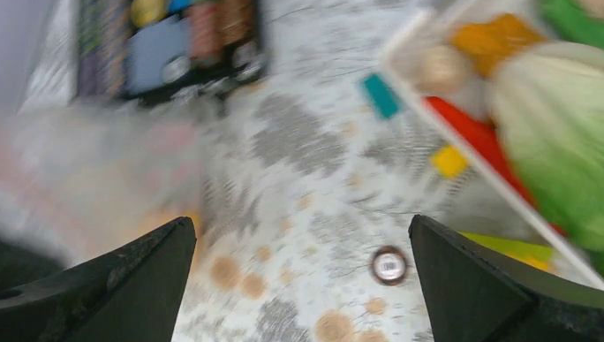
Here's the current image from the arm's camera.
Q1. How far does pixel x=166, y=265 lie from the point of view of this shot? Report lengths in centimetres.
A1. I'd estimate 12 centimetres.

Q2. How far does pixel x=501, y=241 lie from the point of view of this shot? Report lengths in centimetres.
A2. I'd estimate 33 centimetres.

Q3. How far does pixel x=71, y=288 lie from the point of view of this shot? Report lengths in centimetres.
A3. I'd estimate 8 centimetres.

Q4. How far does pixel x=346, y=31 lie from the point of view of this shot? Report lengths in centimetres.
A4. I'd estimate 45 centimetres.

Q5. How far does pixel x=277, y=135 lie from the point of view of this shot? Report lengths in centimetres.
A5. I'd estimate 46 centimetres.

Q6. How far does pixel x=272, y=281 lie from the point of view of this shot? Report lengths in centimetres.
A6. I'd estimate 44 centimetres.

